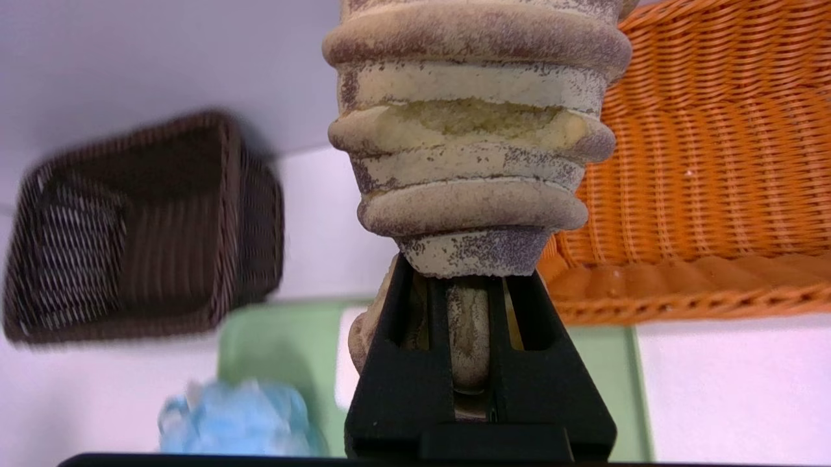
The longest visible dimension of the dark basket is 29.0 cm.
The distance from the camera to the dark basket is 50.7 cm.
